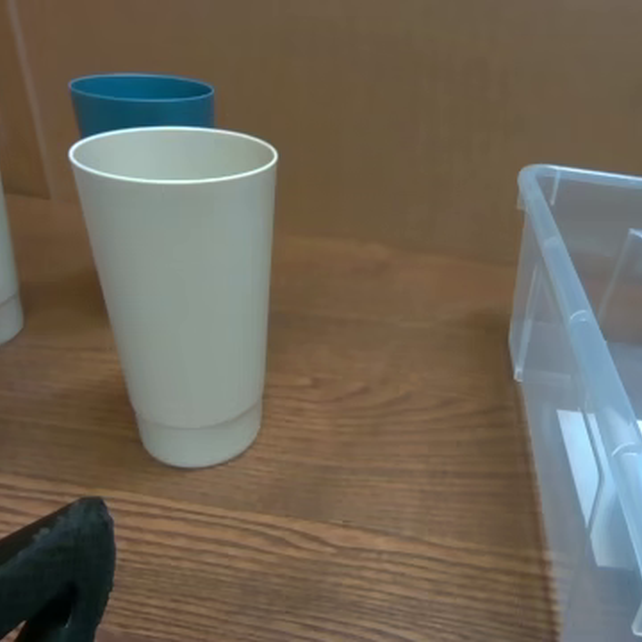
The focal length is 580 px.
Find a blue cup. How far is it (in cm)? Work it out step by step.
Pixel: (136, 107)
Opposite edges: (73, 107), (213, 97)
Apparent size = sqrt((213 - 73)^2 + (107 - 97)^2) = 140 px
Physical size: about 8.4 cm
Distance from the camera = focal length * physical size / apparent size = 580 * 8.4 / 140 = 34.8 cm
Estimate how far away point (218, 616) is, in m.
0.250
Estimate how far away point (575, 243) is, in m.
0.447
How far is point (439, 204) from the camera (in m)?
0.592
